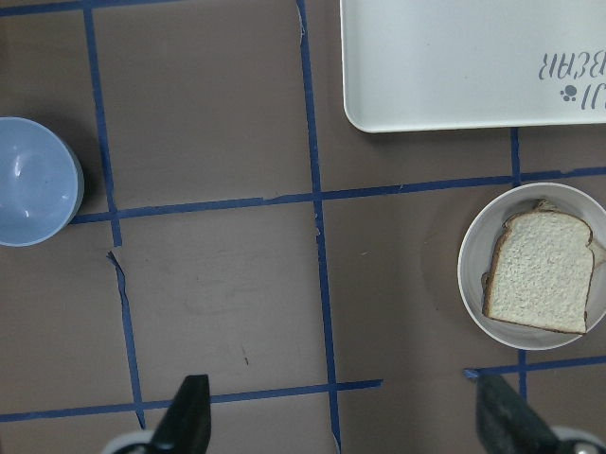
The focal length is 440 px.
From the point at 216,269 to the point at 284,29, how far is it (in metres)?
0.29

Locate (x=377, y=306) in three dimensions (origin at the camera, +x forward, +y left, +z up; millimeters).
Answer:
(534, -87, -95)

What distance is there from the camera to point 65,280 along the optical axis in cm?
51.7

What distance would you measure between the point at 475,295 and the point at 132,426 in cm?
44.9

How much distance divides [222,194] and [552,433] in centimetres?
44.0

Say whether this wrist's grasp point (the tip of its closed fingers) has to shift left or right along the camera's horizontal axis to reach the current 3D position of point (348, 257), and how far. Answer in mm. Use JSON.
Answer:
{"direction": "right", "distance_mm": 40}

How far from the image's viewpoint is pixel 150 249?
1.694 feet

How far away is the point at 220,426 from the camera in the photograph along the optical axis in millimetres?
542

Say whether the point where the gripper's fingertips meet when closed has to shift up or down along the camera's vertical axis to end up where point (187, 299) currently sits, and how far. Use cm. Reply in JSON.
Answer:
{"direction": "down", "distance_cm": 2.7}

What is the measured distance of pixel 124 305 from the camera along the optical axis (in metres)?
0.52

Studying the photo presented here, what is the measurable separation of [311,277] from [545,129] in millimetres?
329

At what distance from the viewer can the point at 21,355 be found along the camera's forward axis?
52.4 cm

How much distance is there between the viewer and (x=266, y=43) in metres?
0.50

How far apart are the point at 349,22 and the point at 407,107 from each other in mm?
116

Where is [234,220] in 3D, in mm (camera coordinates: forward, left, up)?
(516, 84, 9)

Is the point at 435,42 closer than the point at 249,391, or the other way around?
the point at 435,42

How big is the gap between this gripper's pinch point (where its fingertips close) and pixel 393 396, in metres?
0.43

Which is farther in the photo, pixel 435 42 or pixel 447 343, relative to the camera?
pixel 447 343

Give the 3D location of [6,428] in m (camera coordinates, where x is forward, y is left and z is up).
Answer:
(0.533, 0.366, -0.245)

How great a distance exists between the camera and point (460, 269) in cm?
50.9

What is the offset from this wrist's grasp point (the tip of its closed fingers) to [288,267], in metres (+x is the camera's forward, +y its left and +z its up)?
(0.364, 0.033, 0.011)

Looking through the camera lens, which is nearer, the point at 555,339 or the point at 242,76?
the point at 242,76

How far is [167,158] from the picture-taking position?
0.51 m

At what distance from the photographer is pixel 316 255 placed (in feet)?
1.72

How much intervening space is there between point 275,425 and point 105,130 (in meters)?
0.41
